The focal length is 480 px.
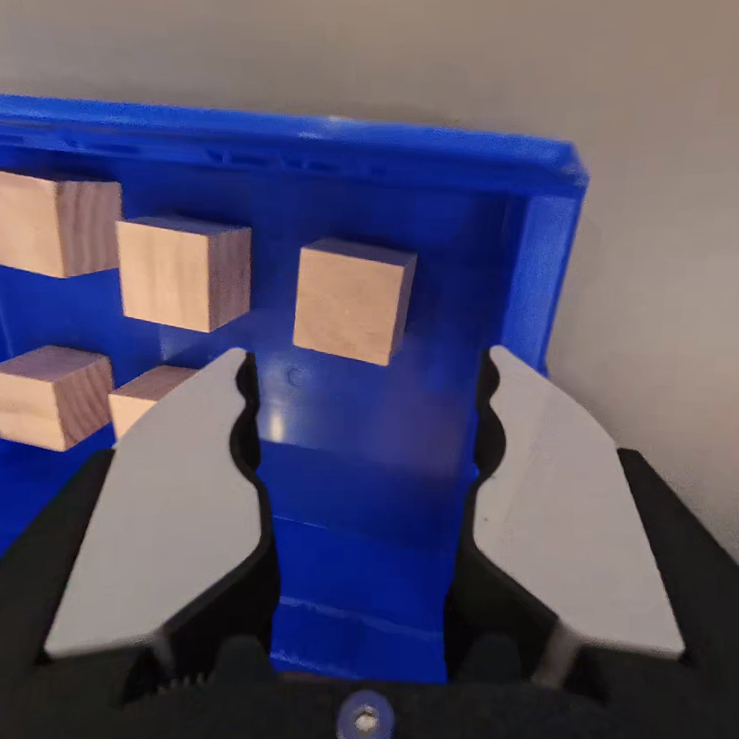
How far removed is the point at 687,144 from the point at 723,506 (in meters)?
0.157

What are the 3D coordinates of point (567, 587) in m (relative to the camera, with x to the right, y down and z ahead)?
(0.027, 0.030, 0.065)

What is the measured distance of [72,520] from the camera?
7.5cm

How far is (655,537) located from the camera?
0.236 ft

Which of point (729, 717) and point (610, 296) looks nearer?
point (729, 717)

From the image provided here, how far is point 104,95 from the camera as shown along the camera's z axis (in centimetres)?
21.7

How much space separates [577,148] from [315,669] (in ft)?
0.774

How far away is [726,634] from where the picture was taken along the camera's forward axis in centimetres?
5.9

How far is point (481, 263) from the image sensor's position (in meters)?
0.204

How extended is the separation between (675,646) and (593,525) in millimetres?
19

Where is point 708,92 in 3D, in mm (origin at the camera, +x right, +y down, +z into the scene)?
(116, -95, 168)

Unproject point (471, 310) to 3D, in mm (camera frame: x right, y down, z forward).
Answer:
(45, -26, 212)

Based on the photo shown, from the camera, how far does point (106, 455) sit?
0.289ft

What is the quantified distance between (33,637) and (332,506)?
0.213 metres

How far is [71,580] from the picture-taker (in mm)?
66

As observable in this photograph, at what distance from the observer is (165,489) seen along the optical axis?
81 mm

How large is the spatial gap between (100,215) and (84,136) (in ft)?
0.288

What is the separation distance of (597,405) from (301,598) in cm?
16.7

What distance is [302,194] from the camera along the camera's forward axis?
0.210 m

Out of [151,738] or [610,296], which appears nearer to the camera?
[151,738]
